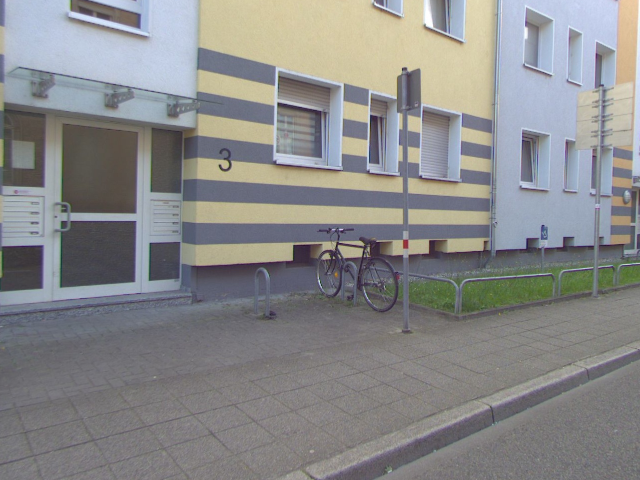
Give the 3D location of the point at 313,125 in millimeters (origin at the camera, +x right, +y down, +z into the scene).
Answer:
(-105, -1902, 8489)

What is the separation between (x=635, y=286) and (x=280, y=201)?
278 inches

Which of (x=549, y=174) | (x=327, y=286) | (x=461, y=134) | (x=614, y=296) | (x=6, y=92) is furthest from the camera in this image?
(x=549, y=174)

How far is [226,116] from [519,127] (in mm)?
7391

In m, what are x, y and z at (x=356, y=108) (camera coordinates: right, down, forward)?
(0.61, -2.12, 8.19)

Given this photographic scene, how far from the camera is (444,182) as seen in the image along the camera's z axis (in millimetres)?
9747

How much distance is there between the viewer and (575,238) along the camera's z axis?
12.8 meters

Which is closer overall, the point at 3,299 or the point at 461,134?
the point at 3,299

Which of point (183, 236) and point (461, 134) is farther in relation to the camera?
point (461, 134)

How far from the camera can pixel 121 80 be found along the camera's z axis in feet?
19.7

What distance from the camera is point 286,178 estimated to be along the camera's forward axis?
294 inches

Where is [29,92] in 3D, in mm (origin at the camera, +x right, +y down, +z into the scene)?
(-3098, -1526, 5474)

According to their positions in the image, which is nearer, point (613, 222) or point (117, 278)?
point (117, 278)

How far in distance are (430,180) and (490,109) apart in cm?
250

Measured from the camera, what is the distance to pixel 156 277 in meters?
6.80

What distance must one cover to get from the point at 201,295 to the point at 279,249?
131cm

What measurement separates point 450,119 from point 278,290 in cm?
518

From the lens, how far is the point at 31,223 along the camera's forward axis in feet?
19.4

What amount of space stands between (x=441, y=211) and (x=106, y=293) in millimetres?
6147

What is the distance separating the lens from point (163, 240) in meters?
6.84

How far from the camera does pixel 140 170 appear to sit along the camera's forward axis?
661 cm

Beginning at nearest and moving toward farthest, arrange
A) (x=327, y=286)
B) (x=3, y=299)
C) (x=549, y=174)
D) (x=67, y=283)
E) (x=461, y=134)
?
(x=3, y=299) < (x=67, y=283) < (x=327, y=286) < (x=461, y=134) < (x=549, y=174)

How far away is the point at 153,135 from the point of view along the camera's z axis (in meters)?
6.74
